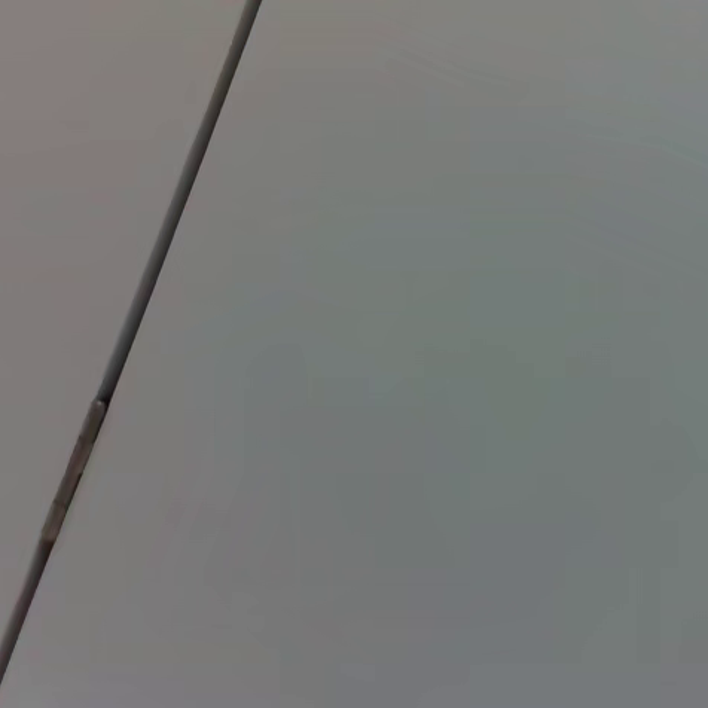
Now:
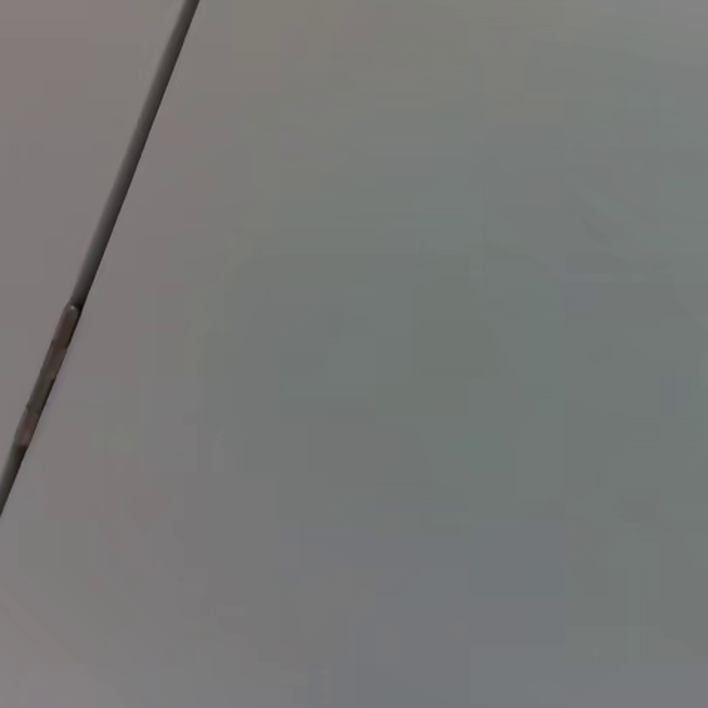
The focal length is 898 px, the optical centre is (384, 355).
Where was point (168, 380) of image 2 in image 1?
[195, 473]
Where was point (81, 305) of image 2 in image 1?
[107, 400]
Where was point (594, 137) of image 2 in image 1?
[614, 233]
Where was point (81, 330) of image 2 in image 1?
[107, 425]
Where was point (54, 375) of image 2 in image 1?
[81, 470]
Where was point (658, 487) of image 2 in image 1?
[690, 580]
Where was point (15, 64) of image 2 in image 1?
[43, 167]
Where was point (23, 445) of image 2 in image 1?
[49, 540]
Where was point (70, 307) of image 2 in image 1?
[97, 402]
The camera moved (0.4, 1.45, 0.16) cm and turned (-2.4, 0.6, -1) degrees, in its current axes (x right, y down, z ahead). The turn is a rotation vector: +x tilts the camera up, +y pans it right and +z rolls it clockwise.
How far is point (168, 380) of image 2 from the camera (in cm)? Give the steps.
In image 1: (195, 473)
Lens distortion: small
With the camera's turn undone = (195, 473) rotated by (2.4, -0.6, 1) degrees = (184, 432)
Disparity in y = 432 − 380 = 52 px
Pixels from centre = 432 − 355 = 77 px
Depth = (focal length × move down − pixels from centre × move ahead) / disparity = (898 × 1.45 − 77 × 0.16) / 52 = (1302.1 − 12.32) / 52 = 1289.78 / 52 = 24.8 cm
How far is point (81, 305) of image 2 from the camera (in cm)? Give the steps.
In image 1: (107, 400)
Lens distortion: small
With the camera's turn undone = (107, 400) rotated by (2.4, -0.6, 1) degrees = (97, 358)
Disparity in y = 358 − 305 = 53 px
Pixels from centre = 358 − 355 = 3 px
Depth = (focal length × move down − pixels from centre × move ahead) / disparity = (898 × 1.45 − 3 × 0.16) / 53 = (1302.1 − 0.48) / 53 = 1301.62 / 53 = 24.6 cm
